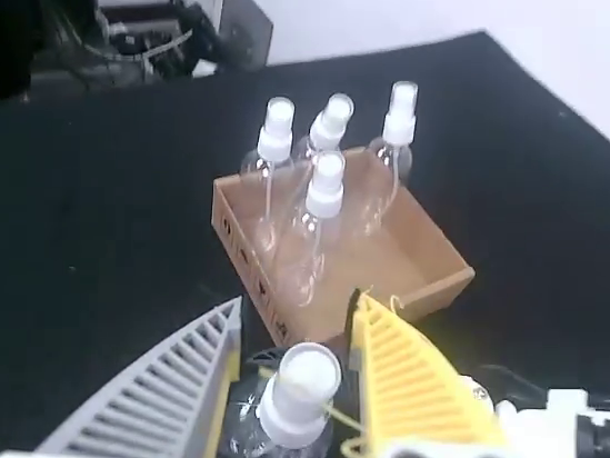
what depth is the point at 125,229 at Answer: ~41.7 centimeters.
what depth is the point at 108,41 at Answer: ~176.4 centimeters.
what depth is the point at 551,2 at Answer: ~67.3 centimeters.
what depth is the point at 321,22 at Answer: ~111.9 centimeters.
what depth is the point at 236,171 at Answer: ~48.1 centimeters.
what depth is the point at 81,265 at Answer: ~38.9 centimeters.
